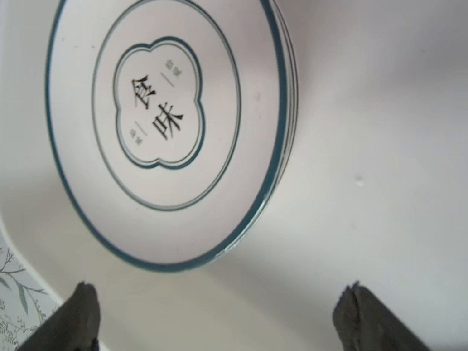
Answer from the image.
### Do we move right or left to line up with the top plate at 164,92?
left

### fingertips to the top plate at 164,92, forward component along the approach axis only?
4 inches

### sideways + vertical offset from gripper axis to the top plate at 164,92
left 1 inch / up 1 inch

